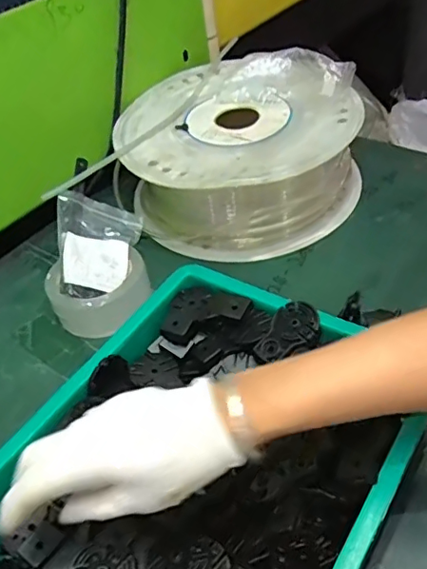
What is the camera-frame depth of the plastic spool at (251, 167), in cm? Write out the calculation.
Edges: (112, 133), (359, 133)
Physical size parallel to the image plane ≈ 32.4 cm
Size in the image = 359 - 112 = 247 px
Focal length ≈ 550 px
Depth = focal length · physical size / size in the image = 550 · 32.4 / 247 = 72.1 cm
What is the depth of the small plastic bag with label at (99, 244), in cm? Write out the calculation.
Edges: (79, 192), (79, 298)
Physical size parallel to the image plane ≈ 11.7 cm
Size in the image = 298 - 192 = 106 px
Depth = focal length · physical size / size in the image = 550 · 11.7 / 106 = 60.7 cm
